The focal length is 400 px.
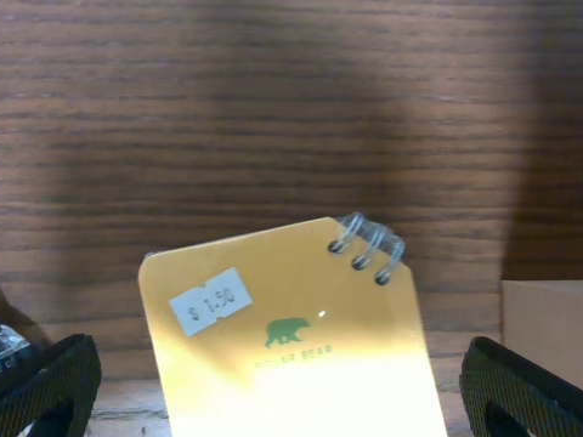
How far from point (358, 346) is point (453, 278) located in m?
0.044

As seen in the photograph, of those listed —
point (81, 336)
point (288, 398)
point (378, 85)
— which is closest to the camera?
point (81, 336)

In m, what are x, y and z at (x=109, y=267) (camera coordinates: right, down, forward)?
(-0.057, 0.016, 0.122)

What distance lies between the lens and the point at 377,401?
11.9 centimetres

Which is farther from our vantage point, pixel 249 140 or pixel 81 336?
pixel 249 140

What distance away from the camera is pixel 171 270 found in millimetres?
113

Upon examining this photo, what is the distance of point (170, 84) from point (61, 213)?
54 millimetres

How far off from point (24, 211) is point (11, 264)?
17 mm

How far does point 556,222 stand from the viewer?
0.470 feet

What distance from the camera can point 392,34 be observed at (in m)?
0.138

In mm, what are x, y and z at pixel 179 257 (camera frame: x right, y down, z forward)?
(-33, 11, 113)

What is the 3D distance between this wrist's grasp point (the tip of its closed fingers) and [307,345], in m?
0.023

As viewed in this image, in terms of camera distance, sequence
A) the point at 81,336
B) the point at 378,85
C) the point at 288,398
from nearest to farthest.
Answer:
the point at 81,336 → the point at 288,398 → the point at 378,85

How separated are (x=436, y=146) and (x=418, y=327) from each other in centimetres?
6.2

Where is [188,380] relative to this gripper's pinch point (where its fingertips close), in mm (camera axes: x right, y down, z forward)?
(-25, 12, 16)

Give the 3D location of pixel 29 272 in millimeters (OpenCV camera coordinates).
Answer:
(-82, 17, 119)

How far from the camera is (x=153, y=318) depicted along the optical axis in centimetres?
11.1

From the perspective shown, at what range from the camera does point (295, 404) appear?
0.379 ft

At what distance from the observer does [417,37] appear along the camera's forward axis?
0.139 m

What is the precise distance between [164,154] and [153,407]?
0.080 meters

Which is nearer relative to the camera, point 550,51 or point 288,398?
point 288,398

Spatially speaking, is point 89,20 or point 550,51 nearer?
point 89,20

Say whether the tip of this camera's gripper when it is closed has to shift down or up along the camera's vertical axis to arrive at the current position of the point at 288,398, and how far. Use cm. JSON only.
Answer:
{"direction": "down", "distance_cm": 1.9}

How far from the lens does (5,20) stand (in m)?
0.121

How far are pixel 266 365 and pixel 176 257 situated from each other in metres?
0.041

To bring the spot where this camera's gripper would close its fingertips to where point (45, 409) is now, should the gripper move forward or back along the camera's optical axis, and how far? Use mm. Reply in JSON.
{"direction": "back", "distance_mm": 19}

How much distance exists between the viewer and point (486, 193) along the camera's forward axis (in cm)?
14.0
